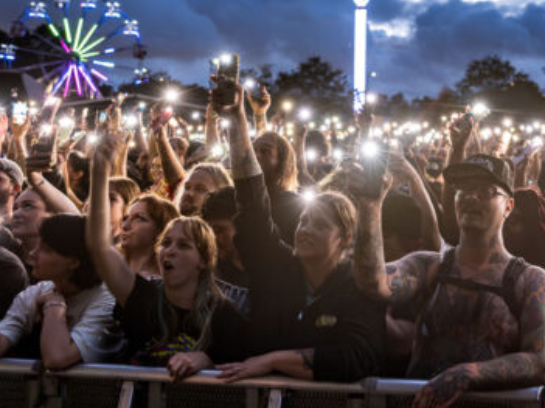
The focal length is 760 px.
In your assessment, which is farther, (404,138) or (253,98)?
(404,138)

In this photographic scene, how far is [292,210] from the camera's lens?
16.1ft

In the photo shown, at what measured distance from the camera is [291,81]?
69696 millimetres

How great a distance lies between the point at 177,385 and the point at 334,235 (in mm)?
1033

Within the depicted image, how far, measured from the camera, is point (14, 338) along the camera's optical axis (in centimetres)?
391

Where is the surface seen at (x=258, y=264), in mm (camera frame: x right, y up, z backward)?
(-69, -321, -4079)

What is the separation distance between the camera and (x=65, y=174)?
6.96m

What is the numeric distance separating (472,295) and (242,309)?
46.2 inches

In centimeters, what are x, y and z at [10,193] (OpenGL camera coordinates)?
(-195, 9, -589)

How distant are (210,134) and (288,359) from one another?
4.31 meters

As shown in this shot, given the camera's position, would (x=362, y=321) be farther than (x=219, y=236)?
No

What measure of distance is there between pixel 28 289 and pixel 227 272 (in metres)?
1.04

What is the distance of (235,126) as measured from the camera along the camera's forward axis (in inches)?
167

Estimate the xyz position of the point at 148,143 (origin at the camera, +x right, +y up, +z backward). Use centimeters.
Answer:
(-138, 69, -865)

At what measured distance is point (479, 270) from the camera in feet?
11.8

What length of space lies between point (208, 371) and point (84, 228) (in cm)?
110

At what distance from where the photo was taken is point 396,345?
3732 millimetres

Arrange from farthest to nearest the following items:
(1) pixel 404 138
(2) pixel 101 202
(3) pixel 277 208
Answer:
1. (1) pixel 404 138
2. (3) pixel 277 208
3. (2) pixel 101 202

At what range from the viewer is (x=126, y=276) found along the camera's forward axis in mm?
3958

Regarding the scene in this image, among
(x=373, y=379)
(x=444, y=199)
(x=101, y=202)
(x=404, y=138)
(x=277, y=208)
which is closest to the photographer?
(x=373, y=379)

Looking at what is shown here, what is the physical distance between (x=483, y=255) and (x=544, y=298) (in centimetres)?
36

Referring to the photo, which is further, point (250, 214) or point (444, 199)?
point (444, 199)

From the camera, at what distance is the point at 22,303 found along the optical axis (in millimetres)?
4078
